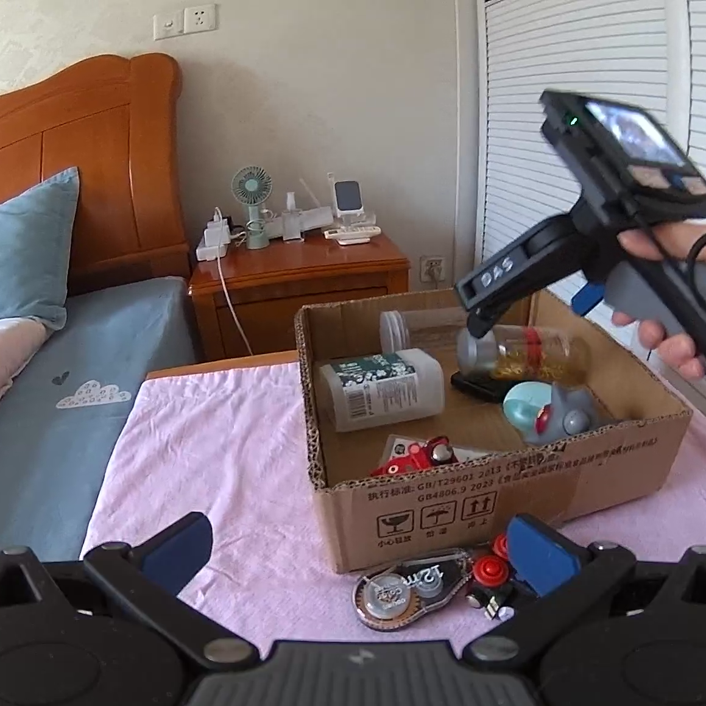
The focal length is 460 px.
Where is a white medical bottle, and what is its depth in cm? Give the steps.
Location: (382, 391)
Endpoints: (330, 397), (443, 379)
Size in pixels = sqrt((443 - 330)^2 + (397 - 379)^2) = 114 px
Actual size ≈ 8.4 cm
Depth = focal length * actual size / size in pixels = 460 * 8.4 / 114 = 33.9 cm
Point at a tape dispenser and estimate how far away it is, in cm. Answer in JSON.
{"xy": [409, 588], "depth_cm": 23.9}
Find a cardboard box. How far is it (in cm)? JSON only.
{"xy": [494, 494], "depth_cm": 24.0}
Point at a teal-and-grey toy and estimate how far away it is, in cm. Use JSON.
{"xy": [548, 410], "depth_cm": 28.8}
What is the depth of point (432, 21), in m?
0.927
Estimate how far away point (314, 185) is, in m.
1.157
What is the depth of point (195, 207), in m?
1.092
